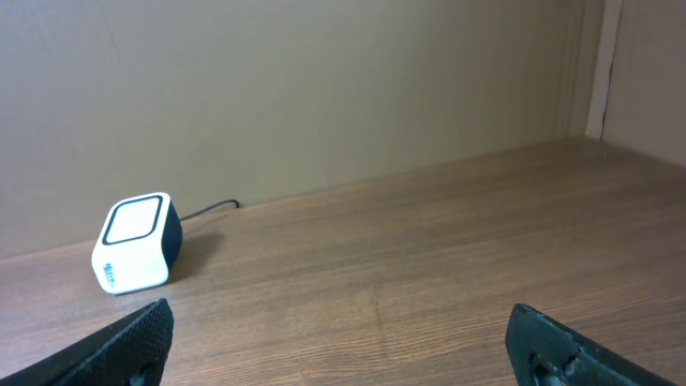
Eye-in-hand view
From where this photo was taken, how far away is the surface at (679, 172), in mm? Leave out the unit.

475

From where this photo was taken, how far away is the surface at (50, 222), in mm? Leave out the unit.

602

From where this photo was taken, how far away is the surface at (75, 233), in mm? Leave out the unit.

614

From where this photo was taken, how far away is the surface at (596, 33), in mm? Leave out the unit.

578

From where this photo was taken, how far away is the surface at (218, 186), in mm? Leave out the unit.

610

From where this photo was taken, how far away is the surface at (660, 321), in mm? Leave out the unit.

280

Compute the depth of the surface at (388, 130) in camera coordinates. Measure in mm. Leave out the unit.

603

